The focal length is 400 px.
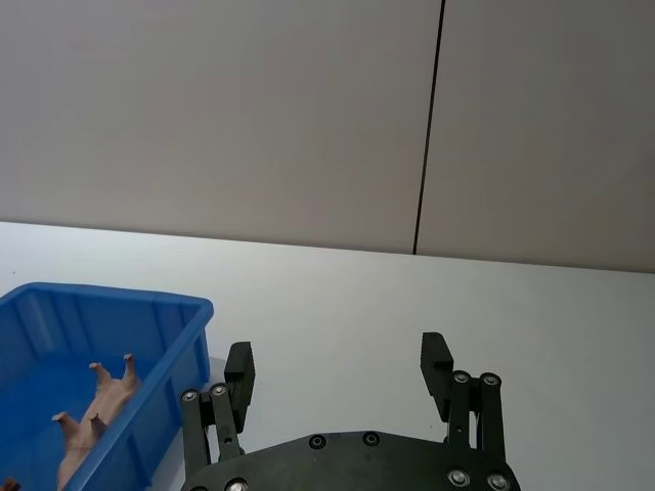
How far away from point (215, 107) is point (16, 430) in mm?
393

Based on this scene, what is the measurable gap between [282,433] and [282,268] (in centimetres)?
24.3

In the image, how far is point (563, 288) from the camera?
47.1 cm

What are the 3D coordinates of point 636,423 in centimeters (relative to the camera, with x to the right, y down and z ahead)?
(24.5, 14.1, 31.6)

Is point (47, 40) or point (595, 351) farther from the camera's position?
point (47, 40)

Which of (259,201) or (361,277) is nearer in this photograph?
(361,277)

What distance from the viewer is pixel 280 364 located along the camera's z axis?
36.8 centimetres

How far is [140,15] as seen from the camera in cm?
48.1

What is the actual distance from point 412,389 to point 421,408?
0.067ft

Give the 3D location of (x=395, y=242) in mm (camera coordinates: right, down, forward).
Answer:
(97, -4, 563)

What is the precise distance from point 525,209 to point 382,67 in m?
0.252

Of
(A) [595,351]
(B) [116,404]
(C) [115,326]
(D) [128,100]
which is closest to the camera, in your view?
(B) [116,404]

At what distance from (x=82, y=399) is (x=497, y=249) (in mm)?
498

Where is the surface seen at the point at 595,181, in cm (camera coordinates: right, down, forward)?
(32.4, -7.8, 48.0)

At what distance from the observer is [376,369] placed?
0.365m

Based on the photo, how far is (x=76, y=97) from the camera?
0.526m

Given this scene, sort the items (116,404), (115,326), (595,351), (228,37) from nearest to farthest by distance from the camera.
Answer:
(116,404) → (115,326) → (595,351) → (228,37)

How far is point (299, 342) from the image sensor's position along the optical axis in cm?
39.6

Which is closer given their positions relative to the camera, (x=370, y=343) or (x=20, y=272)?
(x=370, y=343)

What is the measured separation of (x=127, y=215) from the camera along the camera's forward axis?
0.603 meters

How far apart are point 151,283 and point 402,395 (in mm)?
318

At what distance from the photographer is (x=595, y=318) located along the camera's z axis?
1.404 ft

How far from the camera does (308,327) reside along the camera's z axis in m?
0.417
